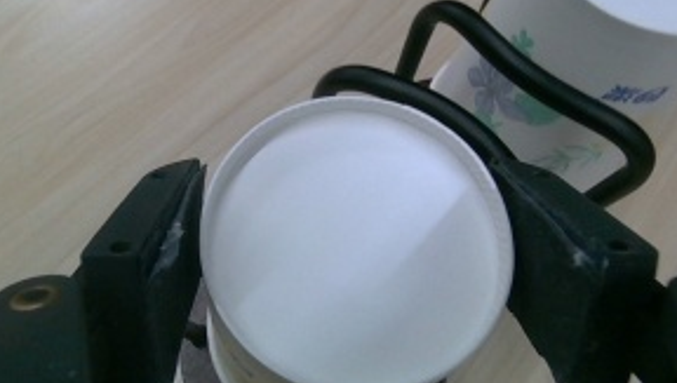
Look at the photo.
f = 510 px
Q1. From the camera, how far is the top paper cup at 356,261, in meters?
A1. 0.084

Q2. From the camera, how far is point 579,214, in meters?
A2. 0.081

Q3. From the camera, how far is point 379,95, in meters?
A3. 0.104

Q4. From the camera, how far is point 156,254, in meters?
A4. 0.073

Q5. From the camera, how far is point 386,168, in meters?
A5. 0.091

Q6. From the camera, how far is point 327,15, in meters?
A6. 0.286

